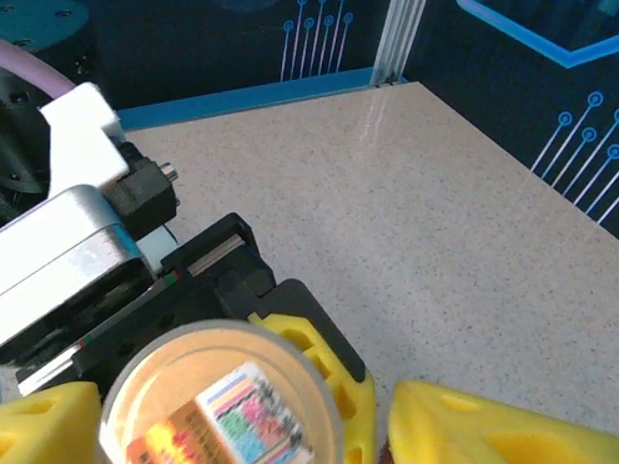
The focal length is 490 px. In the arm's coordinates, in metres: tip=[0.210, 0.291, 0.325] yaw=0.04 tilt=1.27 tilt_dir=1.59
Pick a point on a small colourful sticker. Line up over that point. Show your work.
Small colourful sticker: at (241, 425)
Where the gripper would land: (244, 405)
Offset right in the image ≈ -0.001 m
Offset up in the image ≈ -0.007 m
Image right, in the arm's axes = (cos(yaw), sin(yaw)) = (cos(0.04), sin(0.04)) = (0.999, 0.040)
Image up, in the arm's axes = (-sin(yaw), cos(yaw)) = (-0.040, 0.999)
Move = offset right × image right + offset up × image up = -0.001 × (0.999, 0.040) + (-0.007) × (-0.040, 0.999) = (-0.001, -0.007) m
Goal = tip + move = (0.210, 0.291) + (-0.001, -0.007) = (0.209, 0.284) m
Length of the move = √((-0.001)² + (-0.007)²) = 0.007 m
Lined up before moving (within 0.02 m)? 0.007 < 0.02, so yes
